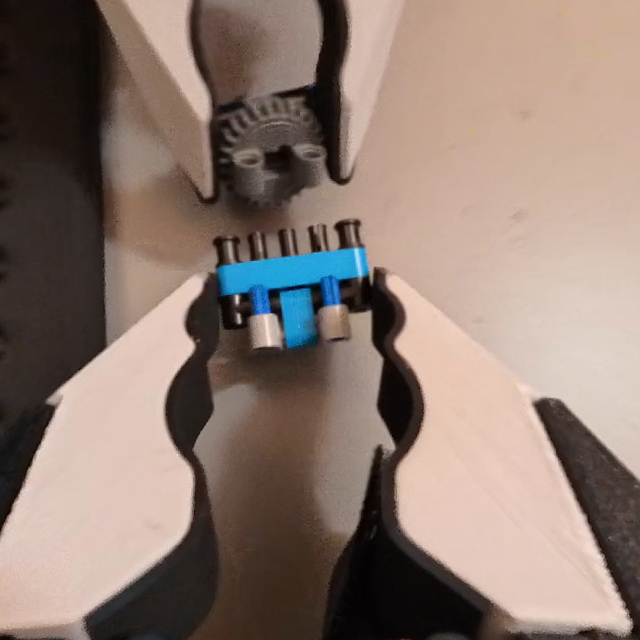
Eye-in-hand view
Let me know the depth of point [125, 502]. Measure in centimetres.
about 7.4cm
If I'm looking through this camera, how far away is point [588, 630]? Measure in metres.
about 0.062m
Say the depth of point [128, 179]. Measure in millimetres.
about 186mm
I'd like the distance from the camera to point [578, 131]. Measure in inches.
about 7.9in
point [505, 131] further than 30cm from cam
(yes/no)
no
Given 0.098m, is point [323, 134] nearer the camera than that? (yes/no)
no
